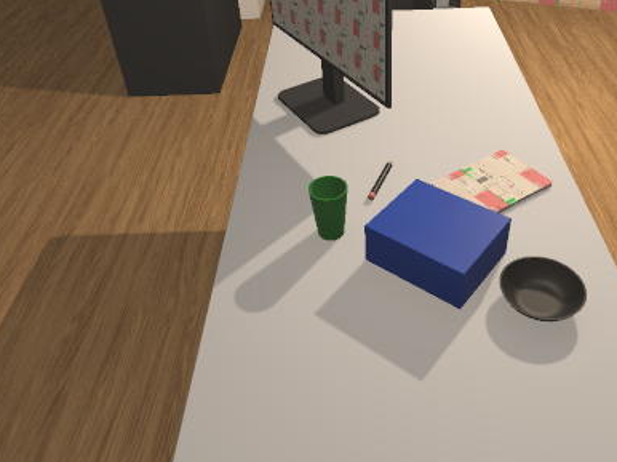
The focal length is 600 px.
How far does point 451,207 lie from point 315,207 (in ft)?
0.735

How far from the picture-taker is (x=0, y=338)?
1893mm

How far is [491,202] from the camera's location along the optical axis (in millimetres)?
1079

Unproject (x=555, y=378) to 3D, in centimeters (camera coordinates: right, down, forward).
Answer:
(33.6, 19.8, 82.0)

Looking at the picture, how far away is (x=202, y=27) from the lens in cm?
267.1

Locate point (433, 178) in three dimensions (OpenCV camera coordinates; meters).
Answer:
(0.246, -0.104, 1.160)

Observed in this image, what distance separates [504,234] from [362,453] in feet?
1.322

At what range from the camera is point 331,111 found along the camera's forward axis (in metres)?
1.354

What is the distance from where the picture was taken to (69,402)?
1708mm

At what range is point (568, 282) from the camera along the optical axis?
0.917 metres

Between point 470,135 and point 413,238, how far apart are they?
17.14 inches

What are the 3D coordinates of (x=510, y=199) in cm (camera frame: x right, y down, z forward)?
(37.1, -5.9, 108.1)

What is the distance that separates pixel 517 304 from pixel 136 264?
1.464m

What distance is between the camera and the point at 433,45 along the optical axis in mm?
1585

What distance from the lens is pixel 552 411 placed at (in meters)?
0.785

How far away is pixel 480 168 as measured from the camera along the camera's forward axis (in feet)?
3.787
